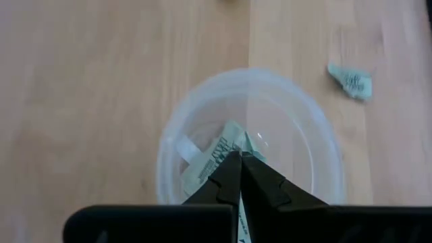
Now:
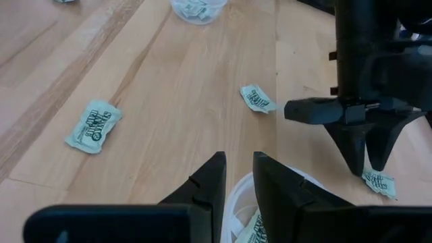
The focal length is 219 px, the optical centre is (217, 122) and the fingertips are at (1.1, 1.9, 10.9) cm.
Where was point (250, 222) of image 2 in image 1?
[210, 146]
